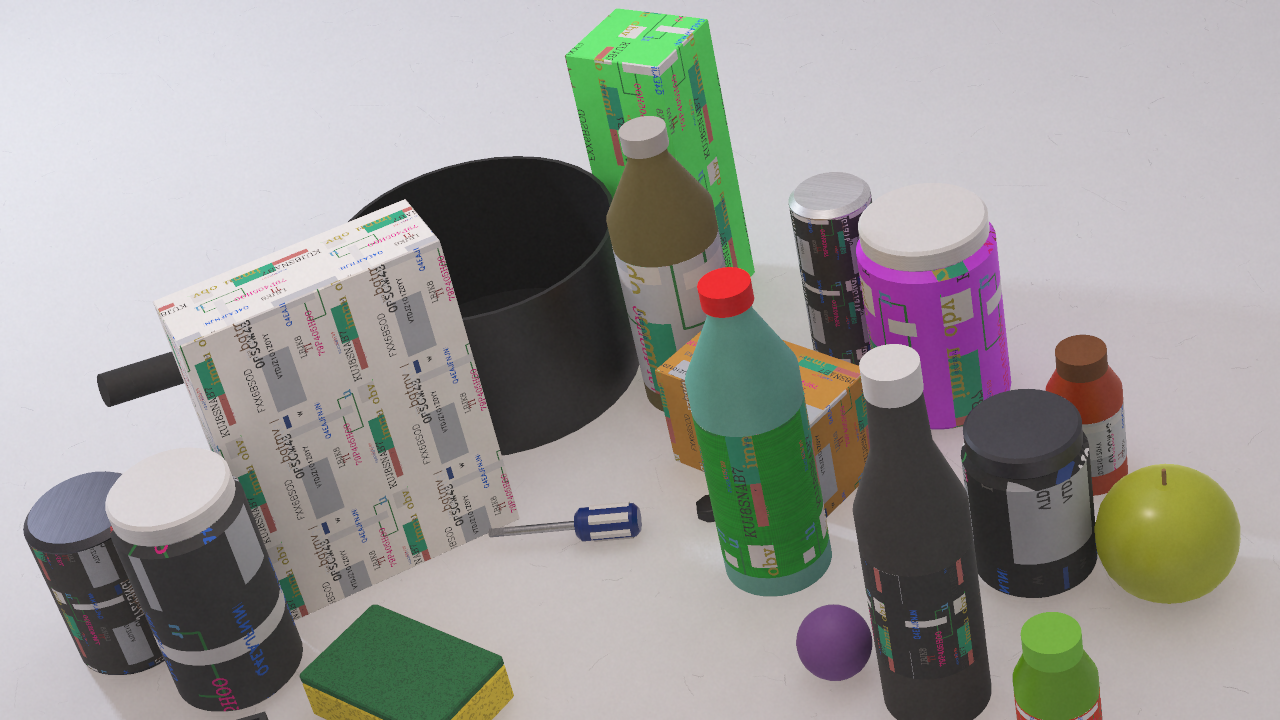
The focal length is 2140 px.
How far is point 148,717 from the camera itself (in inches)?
50.81

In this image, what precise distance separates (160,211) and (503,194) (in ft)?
1.287

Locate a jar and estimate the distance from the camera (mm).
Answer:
(1029,493), 1177 mm

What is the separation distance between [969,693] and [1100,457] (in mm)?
197

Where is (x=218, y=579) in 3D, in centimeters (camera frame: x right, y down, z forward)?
(-24.1, 12.5, 122.0)

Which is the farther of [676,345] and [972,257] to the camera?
[676,345]

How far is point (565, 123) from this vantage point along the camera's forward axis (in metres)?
1.778

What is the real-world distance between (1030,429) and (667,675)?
0.828 feet

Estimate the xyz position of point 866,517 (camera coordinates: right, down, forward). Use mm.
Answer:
(116, 81, 1094)

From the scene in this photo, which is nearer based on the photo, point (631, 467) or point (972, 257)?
point (972, 257)

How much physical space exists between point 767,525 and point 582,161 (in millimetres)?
560

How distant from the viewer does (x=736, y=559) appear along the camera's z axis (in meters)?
1.268

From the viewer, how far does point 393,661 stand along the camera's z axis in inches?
48.84

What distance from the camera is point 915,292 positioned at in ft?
4.266

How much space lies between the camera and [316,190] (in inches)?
69.52

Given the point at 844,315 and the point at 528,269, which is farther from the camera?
the point at 528,269

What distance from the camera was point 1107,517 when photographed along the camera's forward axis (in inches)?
46.81

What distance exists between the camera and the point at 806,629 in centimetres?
119.2

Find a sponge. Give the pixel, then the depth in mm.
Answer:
(404, 673), 1231 mm
